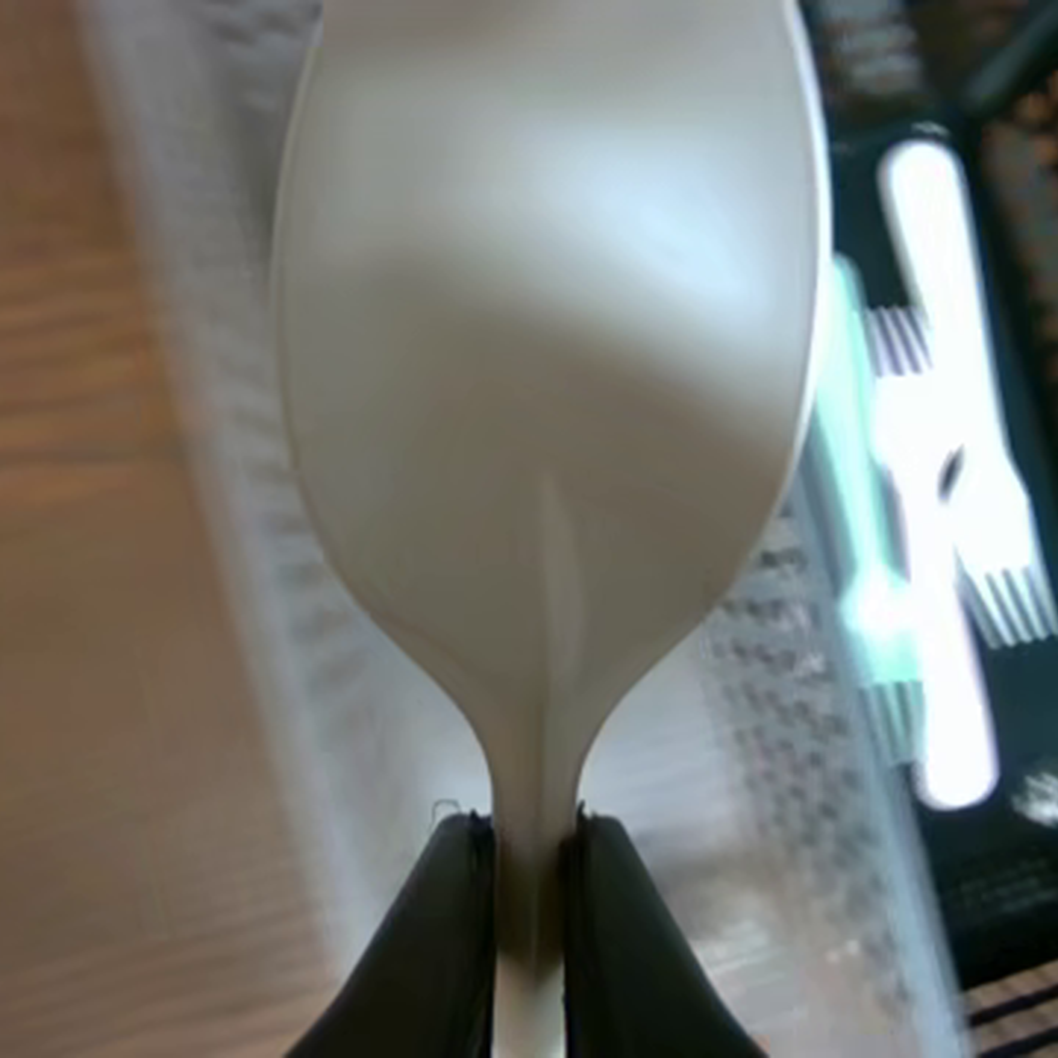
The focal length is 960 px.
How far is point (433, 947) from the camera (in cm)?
6.6
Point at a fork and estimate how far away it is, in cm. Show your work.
Pixel: (912, 424)
Edge pixels: (902, 309), (958, 806)
Size in pixels = sqrt((958 - 902)**2 + (806 - 309)**2) = 500 px
Real size ~ 15.9 cm
Distance from the camera = focal length * real size / size in pixels = 960 * 15.9 / 500 = 30.5 cm
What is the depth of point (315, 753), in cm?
29.0
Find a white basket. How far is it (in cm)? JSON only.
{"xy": [742, 783], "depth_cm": 30.0}
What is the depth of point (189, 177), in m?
0.29
